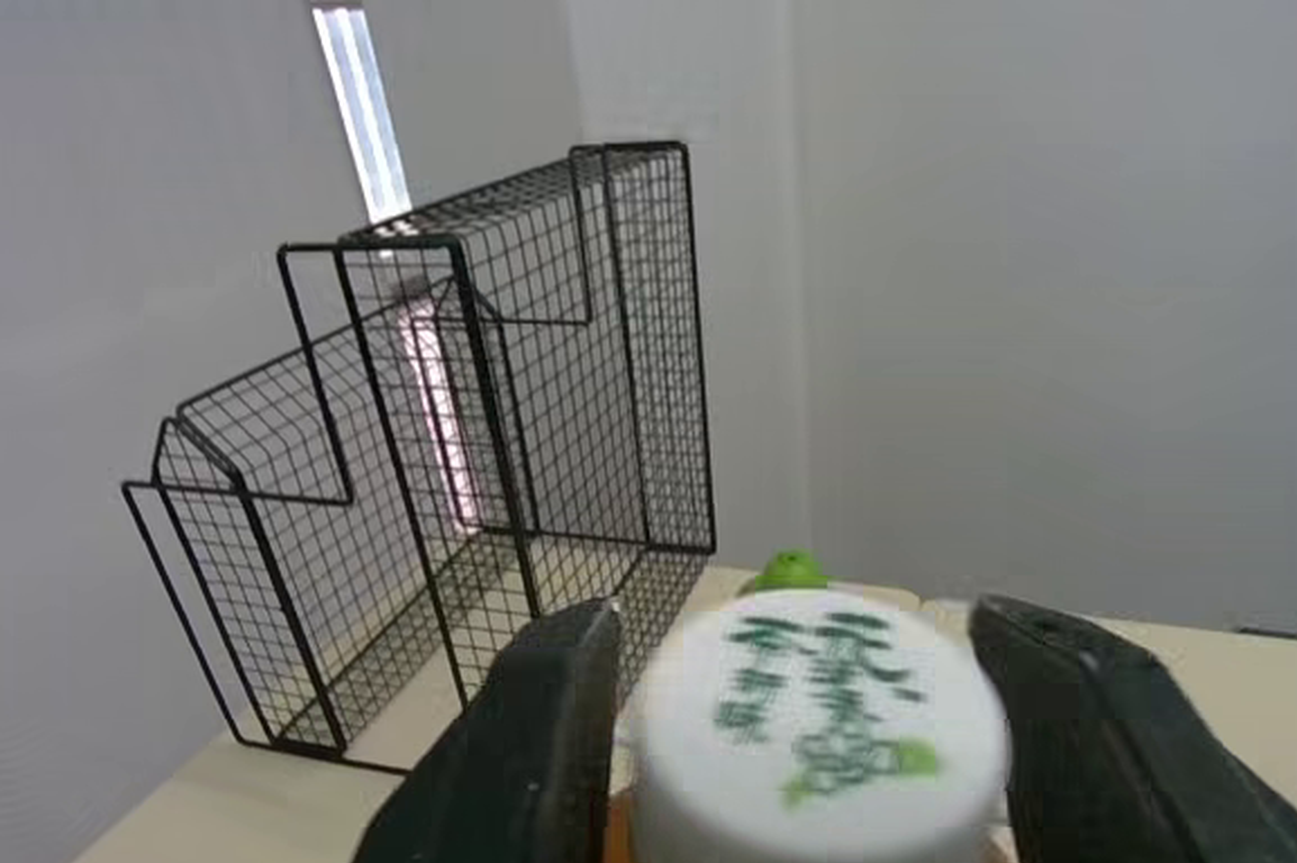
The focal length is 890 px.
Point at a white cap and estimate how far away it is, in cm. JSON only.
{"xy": [821, 740], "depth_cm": 7.3}
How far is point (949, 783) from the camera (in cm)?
7.1
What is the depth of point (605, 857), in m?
0.082
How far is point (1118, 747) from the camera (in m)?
0.065
